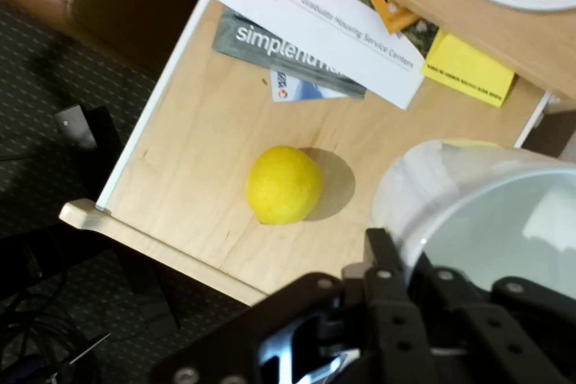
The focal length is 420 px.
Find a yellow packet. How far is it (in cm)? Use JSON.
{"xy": [464, 69], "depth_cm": 41.1}
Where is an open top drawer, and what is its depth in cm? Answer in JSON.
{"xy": [198, 155], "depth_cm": 41.6}
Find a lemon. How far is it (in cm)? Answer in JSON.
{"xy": [282, 184], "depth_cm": 36.6}
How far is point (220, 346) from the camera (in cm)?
9.3
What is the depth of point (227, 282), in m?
0.432
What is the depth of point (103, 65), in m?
1.074
